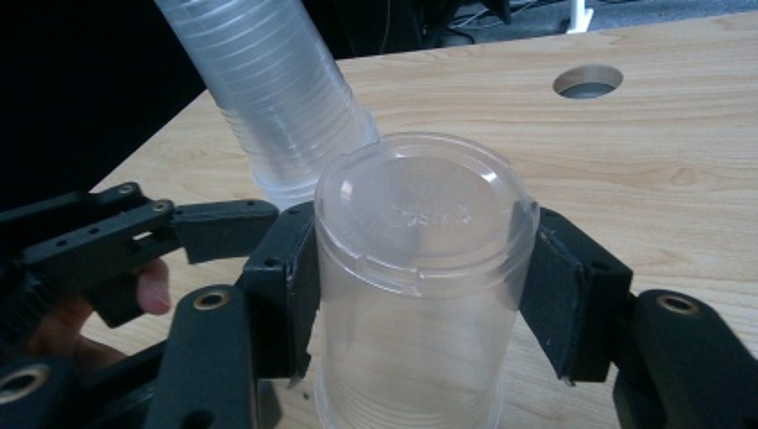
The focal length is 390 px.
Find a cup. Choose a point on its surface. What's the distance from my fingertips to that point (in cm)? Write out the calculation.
Where the fingertips would meet: pixel (409, 236), depth ≈ 11.2 cm
Cup: pixel (428, 211), depth ≈ 8.8 cm
Ahead = object depth - fingertip depth = 8.8 - 11.2 = -2.4 cm
Right of the fingertips ≈ 0.2 cm
Down from the fingertips ≈ -0.7 cm
Straight-line distance = sqrt(ahead^2 + right^2 + down^2) = sqrt((-2.4)^2 + 0.2^2 + (-0.7)^2) = 2.5 cm
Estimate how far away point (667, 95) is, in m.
0.273
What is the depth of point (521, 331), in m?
0.195
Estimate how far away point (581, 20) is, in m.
1.444
